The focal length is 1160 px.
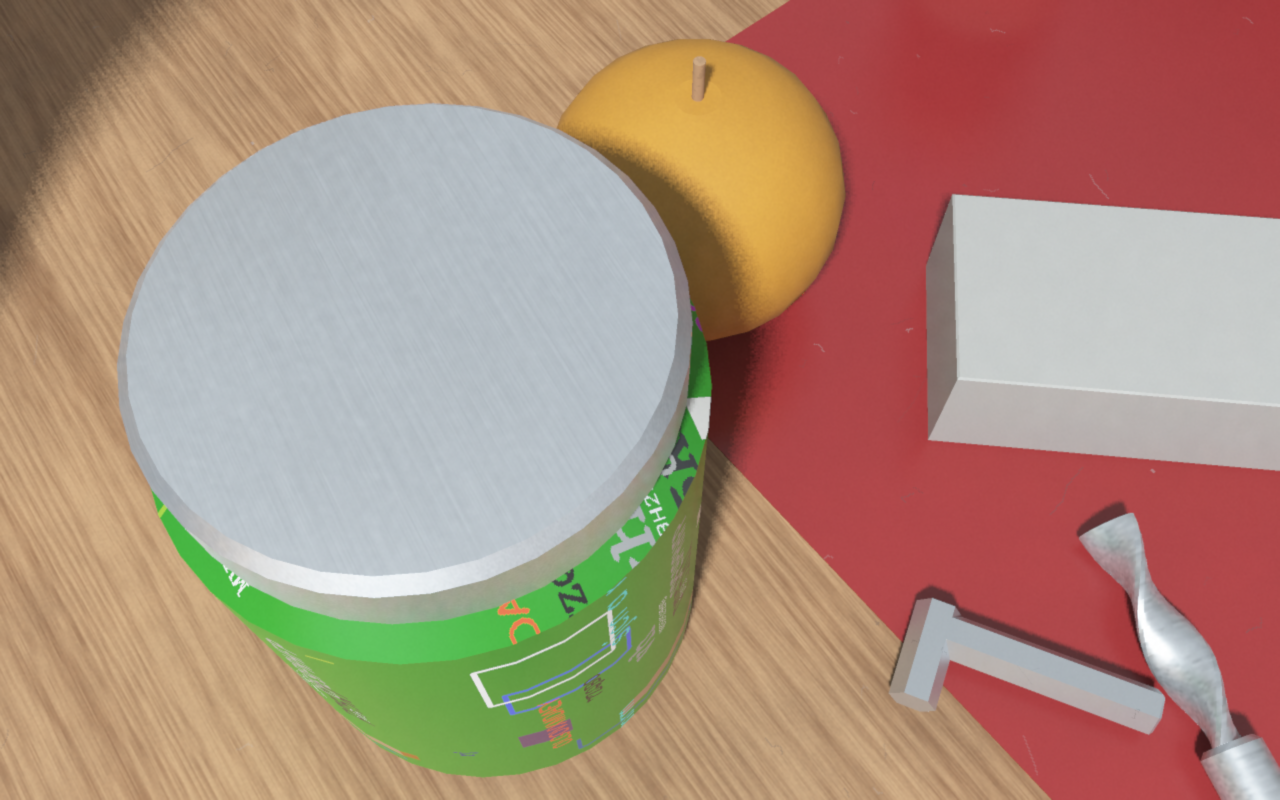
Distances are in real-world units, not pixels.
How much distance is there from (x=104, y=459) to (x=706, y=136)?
158 mm

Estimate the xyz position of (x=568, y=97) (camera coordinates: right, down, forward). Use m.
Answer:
(-0.020, -0.083, 0.321)

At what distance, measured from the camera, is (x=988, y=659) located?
240 millimetres

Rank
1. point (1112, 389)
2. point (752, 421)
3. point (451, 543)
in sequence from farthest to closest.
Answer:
point (752, 421), point (1112, 389), point (451, 543)

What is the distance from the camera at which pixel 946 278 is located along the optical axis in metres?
0.266

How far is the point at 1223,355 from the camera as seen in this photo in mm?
246

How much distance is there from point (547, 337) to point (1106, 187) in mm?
206

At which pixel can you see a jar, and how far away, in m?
(432,426), 0.150 m

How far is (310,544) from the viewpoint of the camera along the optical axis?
0.142m

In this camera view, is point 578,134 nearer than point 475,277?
No

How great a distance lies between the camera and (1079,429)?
0.849 feet

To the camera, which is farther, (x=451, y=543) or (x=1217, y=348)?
(x=1217, y=348)

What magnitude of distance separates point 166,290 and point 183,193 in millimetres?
163

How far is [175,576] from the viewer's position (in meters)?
0.258

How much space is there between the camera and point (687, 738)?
24.1 centimetres

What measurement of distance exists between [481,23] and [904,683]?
217 millimetres

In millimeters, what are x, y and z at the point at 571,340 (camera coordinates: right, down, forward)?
(-9, -8, 155)

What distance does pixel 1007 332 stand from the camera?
0.819ft
